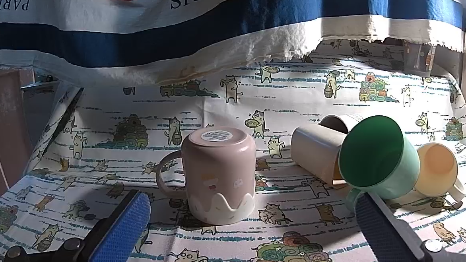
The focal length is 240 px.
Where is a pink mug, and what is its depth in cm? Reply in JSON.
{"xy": [217, 156], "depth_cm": 23.3}
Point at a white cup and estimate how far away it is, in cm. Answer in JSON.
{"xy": [438, 163], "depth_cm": 25.5}
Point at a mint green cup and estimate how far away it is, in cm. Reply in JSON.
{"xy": [379, 161], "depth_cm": 28.4}
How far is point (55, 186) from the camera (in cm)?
29.1
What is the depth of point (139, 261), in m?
0.189
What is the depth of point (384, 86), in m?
0.468
